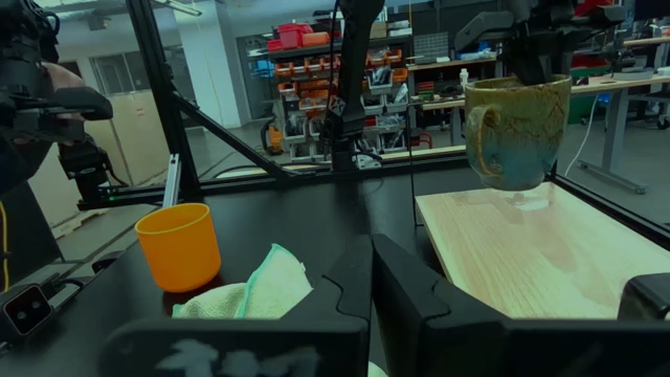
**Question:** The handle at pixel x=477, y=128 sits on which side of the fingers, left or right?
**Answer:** Right.

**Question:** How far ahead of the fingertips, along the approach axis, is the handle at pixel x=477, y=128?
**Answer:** About 0.253m.

